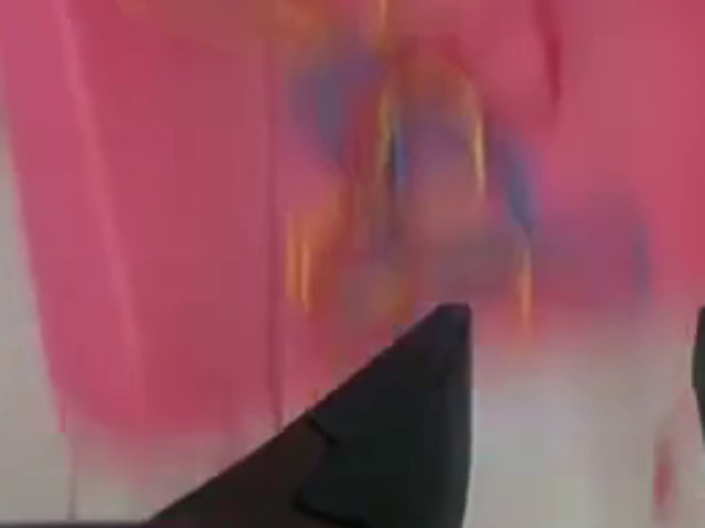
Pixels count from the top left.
- If you stretched a string from the bin at (445,47) straight to the surface at (687,499), how long would it be?
- 0.168 metres
- Would the bin at (445,47) be more than 0.22 metres from the camera in this shot?
- Yes
- Give me the depth of the surface at (540,453).
- 0.273 metres
- camera to the surface at (695,61) distance pls
- 0.300 metres
- How far is the surface at (118,104) from where the picture was taken?
- 0.282 metres
- depth from camera for the surface at (221,434)
- 0.267 metres
- Camera distance of the surface at (687,499)?
- 0.273 metres
- How far does the surface at (518,115) lie from the point of view of this shot?
- 0.291 metres
